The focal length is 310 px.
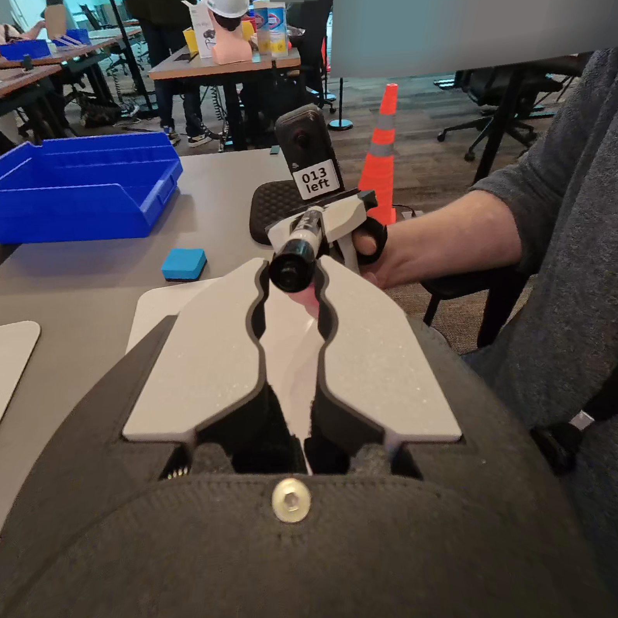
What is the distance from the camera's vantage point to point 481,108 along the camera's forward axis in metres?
3.02

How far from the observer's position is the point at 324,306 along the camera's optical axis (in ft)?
0.33

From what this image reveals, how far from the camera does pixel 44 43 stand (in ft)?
7.29

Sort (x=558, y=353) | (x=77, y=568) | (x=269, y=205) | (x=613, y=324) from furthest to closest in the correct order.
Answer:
(x=269, y=205) > (x=558, y=353) > (x=613, y=324) > (x=77, y=568)

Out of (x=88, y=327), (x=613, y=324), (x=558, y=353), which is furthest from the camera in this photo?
(x=88, y=327)

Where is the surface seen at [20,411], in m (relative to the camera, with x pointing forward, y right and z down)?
(0.311, -0.296, 0.103)

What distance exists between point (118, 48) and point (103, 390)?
491.9 cm

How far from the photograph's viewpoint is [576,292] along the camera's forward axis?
228 millimetres

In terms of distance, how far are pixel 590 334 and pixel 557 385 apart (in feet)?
0.17

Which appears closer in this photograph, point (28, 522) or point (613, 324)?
point (28, 522)

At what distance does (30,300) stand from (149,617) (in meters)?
0.53

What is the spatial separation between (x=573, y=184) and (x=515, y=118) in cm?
302.4

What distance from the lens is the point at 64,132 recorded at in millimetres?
2591

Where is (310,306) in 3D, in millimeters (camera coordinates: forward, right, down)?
(281, 0, -4)

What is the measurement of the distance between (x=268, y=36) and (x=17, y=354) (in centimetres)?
186.3

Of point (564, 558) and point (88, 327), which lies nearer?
point (564, 558)

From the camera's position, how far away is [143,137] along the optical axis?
561 millimetres

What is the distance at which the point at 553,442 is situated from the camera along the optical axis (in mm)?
250

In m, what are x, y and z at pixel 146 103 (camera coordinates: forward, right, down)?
(3.381, -1.916, -2.421)

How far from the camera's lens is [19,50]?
2160 mm

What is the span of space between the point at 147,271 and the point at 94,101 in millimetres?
4318

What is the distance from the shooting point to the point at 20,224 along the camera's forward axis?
0.47 m

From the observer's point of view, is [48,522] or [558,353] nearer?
[48,522]
